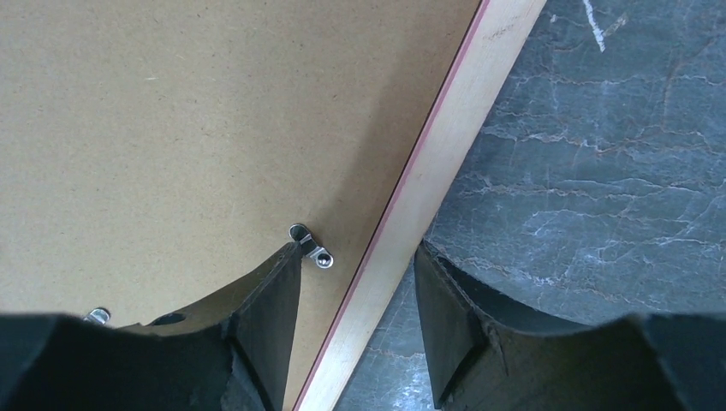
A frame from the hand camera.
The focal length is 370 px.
Distance from camera: which is greater, the spot at [519, 298] or the spot at [108, 77]? Tell me briefly. Answer: Farther: the spot at [519, 298]
Estimate the distance that separates the spot at [511, 316] and the spot at [438, 247]. Tell me briefly. Answer: Best guess: 0.087 m.
Work out how far the spot at [438, 247] is from the camera's viewpoint. Tell me briefly. Answer: The spot at [438, 247] sits about 0.160 m away.
How far from the spot at [330, 37] is the spot at [108, 77]? Tell me briefly. Answer: Somewhere around 0.084 m.
Give the 3D distance separating the spot at [85, 371] and the spot at [371, 43]. Tell me briefly. Answer: About 0.120 m, straight-line.
Is it more than 0.05 m from the camera to the spot at [511, 316]? Answer: yes
How far from the camera would you say the spot at [371, 43] is? Tell me briefly. Answer: Roughly 0.127 m.
